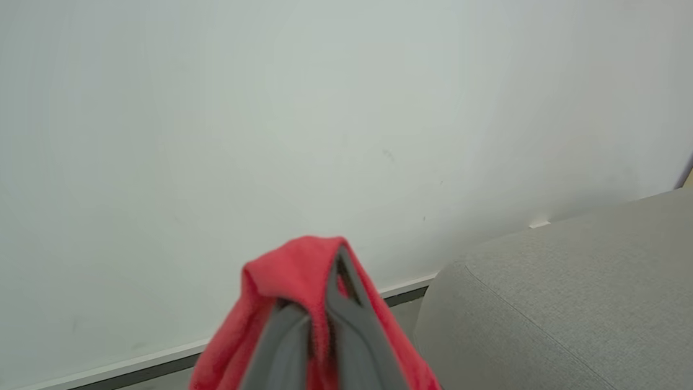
Input: Judge whether pixel (396, 192) lies more than 2000 mm away from the camera.
Output: No
Input: So how far is pixel (554, 109) from pixel (68, 81)? A rough figure will do.
Output: 1024 mm
Input: How much distance separates the camera from pixel (387, 233)? A rough figure will do.
Output: 853 mm
Input: does pixel (141, 379) exceed 300 mm in distance from the camera
Output: Yes
Input: Hey, which is nearer the camera, pixel (68, 81) or pixel (468, 159)?
Output: Pixel (68, 81)
Input: I need to know: is pixel (554, 109) nearer the camera than pixel (628, 286) is?
Output: No
Input: I'm wondering how far pixel (387, 233) is from pixel (396, 192). A rough figure will do.
Output: 110 mm
